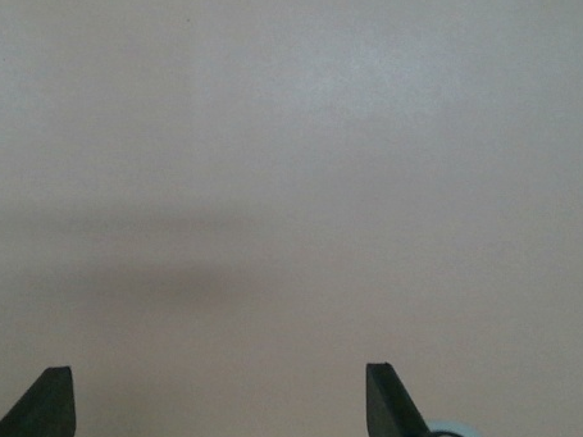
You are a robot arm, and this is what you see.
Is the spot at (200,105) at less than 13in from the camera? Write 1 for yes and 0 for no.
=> 0
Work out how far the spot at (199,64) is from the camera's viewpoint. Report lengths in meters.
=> 0.608m
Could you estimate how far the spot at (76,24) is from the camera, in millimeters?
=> 595mm
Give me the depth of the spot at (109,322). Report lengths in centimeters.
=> 65.9cm
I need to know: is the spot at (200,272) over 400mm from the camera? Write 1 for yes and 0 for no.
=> 1
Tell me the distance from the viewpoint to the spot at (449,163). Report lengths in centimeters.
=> 64.0cm
